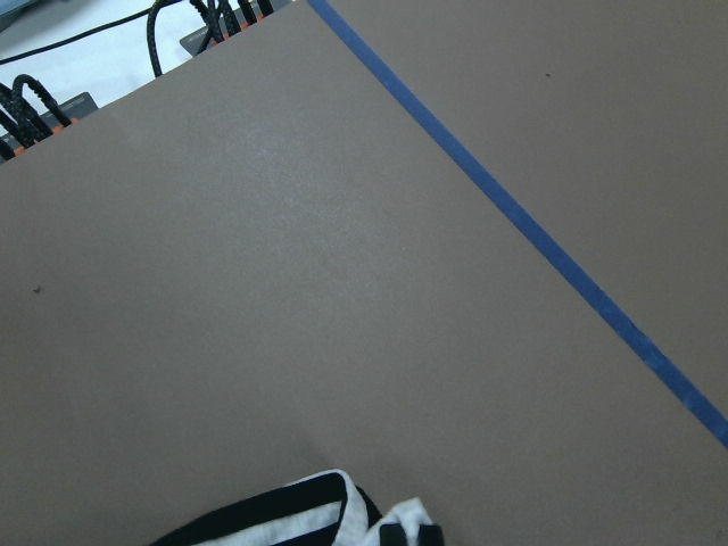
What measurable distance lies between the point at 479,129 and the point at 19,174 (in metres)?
0.25

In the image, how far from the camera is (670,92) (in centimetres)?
30.0

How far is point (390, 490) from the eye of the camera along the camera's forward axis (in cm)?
22.4

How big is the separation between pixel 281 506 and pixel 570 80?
0.27 m

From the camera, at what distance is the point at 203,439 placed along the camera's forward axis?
0.23 m

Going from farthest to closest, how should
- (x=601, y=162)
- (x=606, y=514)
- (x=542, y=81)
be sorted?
(x=542, y=81), (x=601, y=162), (x=606, y=514)

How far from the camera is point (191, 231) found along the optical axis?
0.27 metres

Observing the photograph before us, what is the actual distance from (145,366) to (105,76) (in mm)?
310

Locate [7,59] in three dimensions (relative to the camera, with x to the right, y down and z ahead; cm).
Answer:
(-28.4, -16.8, 41.4)

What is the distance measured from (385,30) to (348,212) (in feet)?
0.41

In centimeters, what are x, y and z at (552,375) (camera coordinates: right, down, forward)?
(8.6, 4.8, 24.1)

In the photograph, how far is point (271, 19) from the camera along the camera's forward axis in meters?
0.32

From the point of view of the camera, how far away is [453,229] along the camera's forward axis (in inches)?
10.62

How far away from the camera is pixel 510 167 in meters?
0.28

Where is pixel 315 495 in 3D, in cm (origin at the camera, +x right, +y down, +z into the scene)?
(-2.1, 9.3, 21.8)

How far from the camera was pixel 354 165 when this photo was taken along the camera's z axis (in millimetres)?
284

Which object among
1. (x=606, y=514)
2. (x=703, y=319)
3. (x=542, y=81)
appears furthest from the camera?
(x=542, y=81)

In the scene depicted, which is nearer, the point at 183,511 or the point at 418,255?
the point at 183,511

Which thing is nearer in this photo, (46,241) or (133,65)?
(46,241)

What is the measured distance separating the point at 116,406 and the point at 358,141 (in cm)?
18.0

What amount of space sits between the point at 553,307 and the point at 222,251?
166mm

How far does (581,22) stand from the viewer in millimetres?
321

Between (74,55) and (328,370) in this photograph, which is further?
(74,55)
